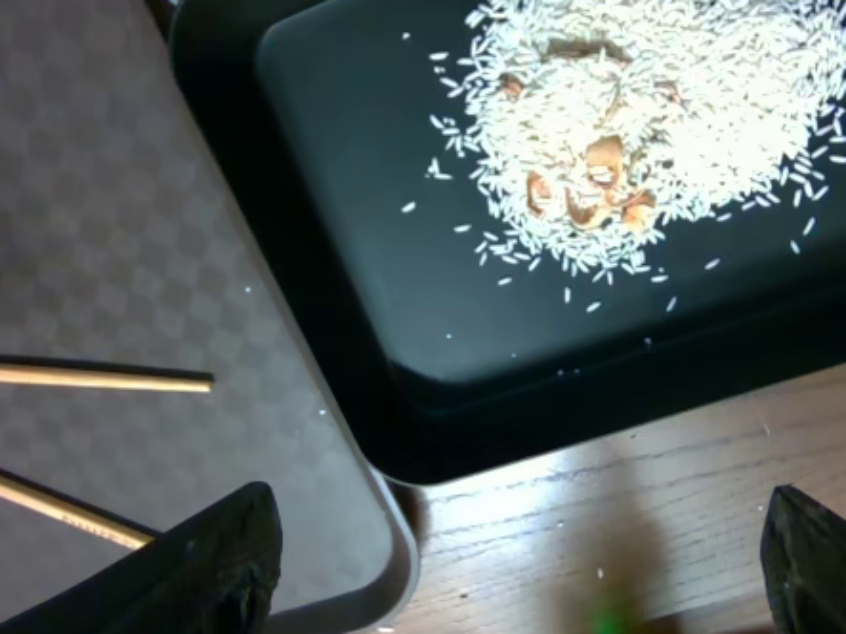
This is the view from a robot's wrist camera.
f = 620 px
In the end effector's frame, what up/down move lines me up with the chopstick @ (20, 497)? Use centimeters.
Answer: Down: 13.1 cm.
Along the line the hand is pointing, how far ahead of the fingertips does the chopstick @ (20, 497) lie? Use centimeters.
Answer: Roughly 15.6 cm.
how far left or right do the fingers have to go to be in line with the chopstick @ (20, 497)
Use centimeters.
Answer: Left: 23.7 cm.
